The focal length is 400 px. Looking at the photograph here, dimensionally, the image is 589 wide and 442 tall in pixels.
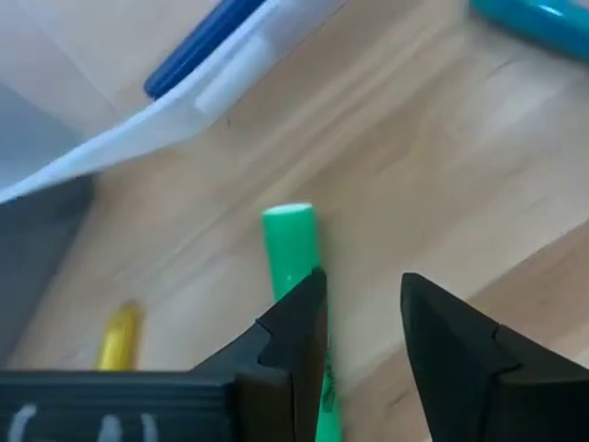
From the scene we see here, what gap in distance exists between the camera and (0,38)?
0.143 m

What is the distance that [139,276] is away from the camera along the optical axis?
0.517ft

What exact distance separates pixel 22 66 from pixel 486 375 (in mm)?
168

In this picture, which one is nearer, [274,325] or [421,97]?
[274,325]

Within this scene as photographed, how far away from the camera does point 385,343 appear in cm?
14.9

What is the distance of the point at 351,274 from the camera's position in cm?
14.5

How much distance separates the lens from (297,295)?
0.288 feet

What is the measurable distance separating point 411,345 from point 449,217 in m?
0.060

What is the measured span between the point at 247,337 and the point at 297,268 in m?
0.070

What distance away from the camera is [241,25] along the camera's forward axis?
121 millimetres

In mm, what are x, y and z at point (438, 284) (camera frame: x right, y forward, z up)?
(53, 141, -23)

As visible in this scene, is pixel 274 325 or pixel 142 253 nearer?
pixel 274 325

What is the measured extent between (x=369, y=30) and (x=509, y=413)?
0.382 ft

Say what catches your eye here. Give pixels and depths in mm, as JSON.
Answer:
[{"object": "green marker", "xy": [291, 240], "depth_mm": 137}]

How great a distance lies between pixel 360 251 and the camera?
0.470 feet

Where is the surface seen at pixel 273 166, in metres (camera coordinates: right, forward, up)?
(-0.007, 0.141, 0.019)

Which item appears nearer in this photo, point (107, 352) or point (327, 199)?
point (327, 199)

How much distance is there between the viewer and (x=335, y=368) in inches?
6.08
